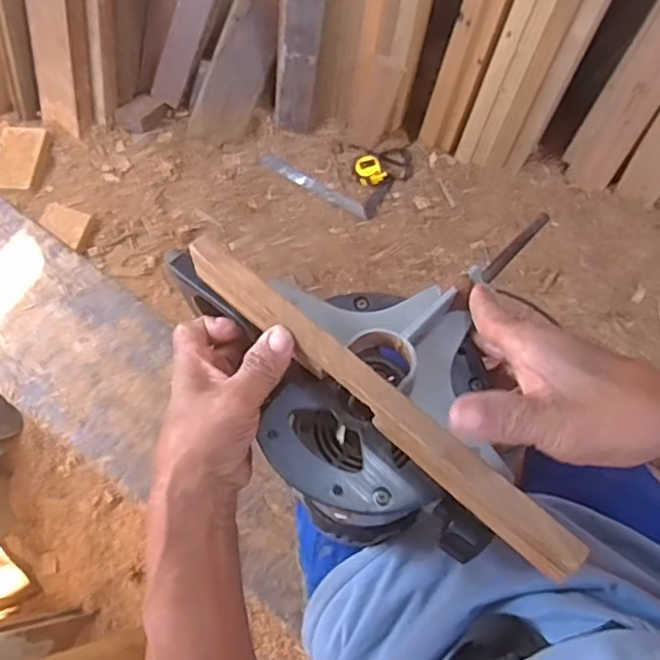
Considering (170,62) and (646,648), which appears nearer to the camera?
(646,648)

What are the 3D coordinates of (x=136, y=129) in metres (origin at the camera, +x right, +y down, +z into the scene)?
(-0.454, -0.470, 1.495)

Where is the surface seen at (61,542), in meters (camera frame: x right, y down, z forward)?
(-0.491, 0.390, 1.164)

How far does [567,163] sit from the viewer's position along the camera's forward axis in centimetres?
142.8

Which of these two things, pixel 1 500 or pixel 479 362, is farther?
pixel 1 500

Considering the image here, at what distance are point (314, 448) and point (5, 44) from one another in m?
1.382

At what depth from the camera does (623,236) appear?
4.511 ft

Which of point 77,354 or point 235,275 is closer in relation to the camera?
point 235,275

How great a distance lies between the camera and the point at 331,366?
15.33 inches

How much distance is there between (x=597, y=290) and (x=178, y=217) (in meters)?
0.951

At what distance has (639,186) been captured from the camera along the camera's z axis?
4.417 feet

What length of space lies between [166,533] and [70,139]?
1340mm

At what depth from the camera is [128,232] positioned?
1418mm

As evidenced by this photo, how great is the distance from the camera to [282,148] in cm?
152.3

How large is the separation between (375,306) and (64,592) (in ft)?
3.095

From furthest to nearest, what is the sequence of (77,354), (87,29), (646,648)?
(87,29), (77,354), (646,648)

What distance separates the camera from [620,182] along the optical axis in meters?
1.361

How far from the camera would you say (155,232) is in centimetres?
142.5

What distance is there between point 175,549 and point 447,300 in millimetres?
238

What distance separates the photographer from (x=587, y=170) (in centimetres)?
139.4

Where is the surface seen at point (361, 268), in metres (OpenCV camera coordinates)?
(0.070, -0.138, 1.429)

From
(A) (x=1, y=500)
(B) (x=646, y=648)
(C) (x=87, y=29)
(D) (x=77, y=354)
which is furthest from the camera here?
(C) (x=87, y=29)

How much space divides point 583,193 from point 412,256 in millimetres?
399
